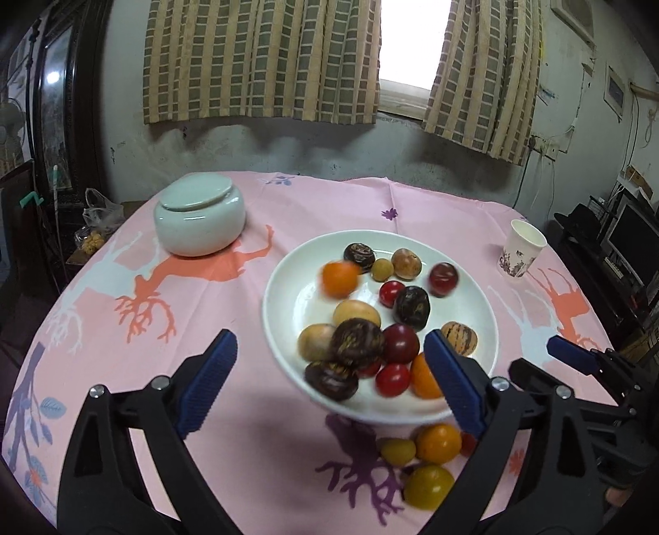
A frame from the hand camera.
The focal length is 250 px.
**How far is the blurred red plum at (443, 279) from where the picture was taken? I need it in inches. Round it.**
Its depth is about 11 in.

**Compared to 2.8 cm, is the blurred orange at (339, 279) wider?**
Yes.

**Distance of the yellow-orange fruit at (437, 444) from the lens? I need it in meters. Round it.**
Looks like 0.14 m.

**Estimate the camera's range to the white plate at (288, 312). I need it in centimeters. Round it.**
25 cm, roughly.

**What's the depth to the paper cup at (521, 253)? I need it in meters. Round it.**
Roughly 0.31 m.

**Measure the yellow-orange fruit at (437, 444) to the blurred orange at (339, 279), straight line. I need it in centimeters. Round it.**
About 19 cm apart.

